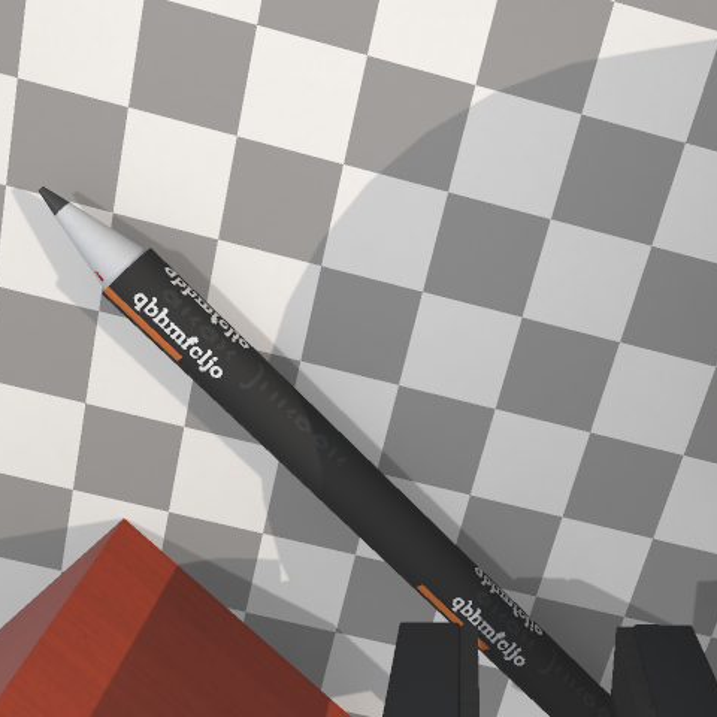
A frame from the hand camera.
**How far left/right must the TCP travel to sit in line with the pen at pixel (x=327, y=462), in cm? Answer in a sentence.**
The side-to-side move that centers the gripper on the pen at pixel (x=327, y=462) is 2.4 cm to the left.

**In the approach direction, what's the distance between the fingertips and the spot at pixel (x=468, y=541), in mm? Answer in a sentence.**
Along where the gripper points, the separation between its tips and the spot at pixel (x=468, y=541) is 21 mm.

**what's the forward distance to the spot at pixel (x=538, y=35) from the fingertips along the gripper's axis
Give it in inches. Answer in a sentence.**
The axial distance from the jaws to the spot at pixel (x=538, y=35) is 0.8 in.

